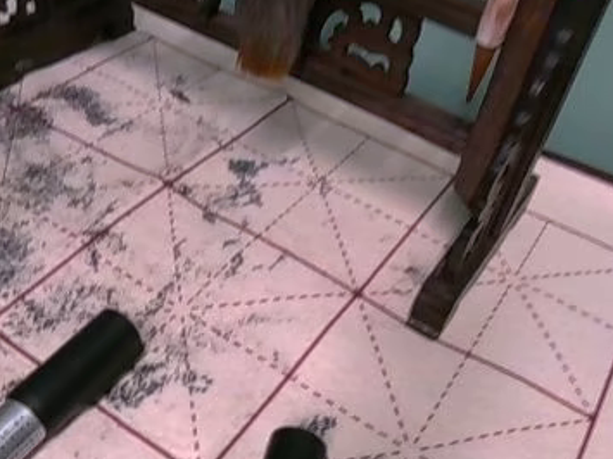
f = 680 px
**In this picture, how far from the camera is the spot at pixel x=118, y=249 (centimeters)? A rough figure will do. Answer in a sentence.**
From where the picture was taken, the spot at pixel x=118, y=249 is about 27 centimeters away.

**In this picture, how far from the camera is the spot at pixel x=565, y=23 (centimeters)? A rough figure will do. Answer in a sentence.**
From where the picture was taken, the spot at pixel x=565, y=23 is about 22 centimeters away.

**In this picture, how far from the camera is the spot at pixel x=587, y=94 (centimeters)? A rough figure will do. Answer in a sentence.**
From where the picture was taken, the spot at pixel x=587, y=94 is about 34 centimeters away.

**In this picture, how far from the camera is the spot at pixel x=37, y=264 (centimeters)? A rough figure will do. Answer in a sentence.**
From where the picture was taken, the spot at pixel x=37, y=264 is about 26 centimeters away.

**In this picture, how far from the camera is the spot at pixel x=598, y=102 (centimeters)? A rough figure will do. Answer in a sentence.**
From where the picture was taken, the spot at pixel x=598, y=102 is about 34 centimeters away.

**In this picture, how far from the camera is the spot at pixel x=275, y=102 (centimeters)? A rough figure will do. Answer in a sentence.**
From where the picture was taken, the spot at pixel x=275, y=102 is about 37 centimeters away.

